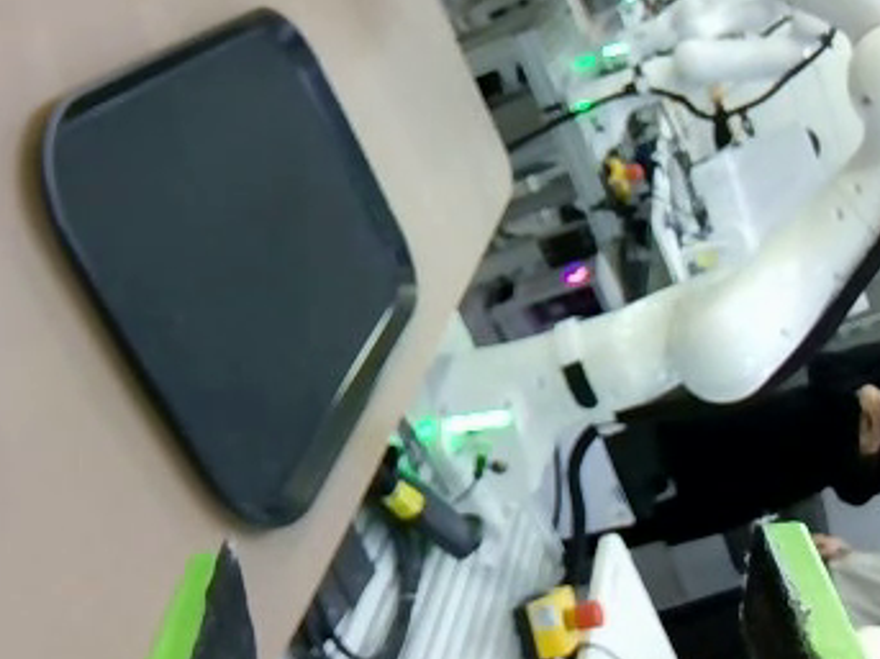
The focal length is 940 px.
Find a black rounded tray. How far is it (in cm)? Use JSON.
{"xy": [227, 252], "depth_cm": 55.2}
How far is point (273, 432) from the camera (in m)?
0.537
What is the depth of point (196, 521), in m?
0.450
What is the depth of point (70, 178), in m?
0.448
